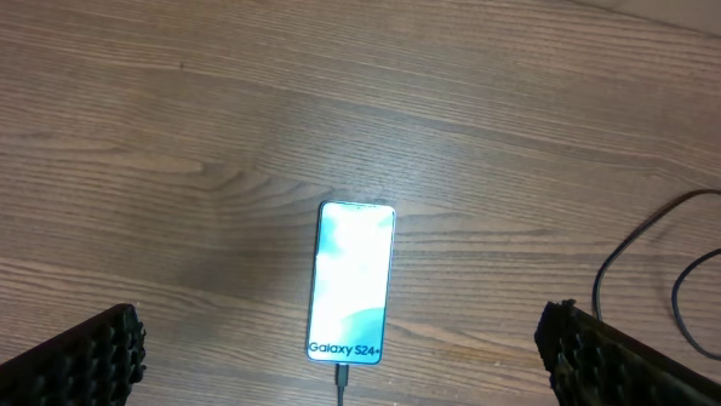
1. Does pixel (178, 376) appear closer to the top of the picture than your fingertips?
no
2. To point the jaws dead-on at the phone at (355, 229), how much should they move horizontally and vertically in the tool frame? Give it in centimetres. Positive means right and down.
[2.0, 13.7]
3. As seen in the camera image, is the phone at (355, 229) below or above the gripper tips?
above
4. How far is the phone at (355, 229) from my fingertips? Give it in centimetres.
29.8
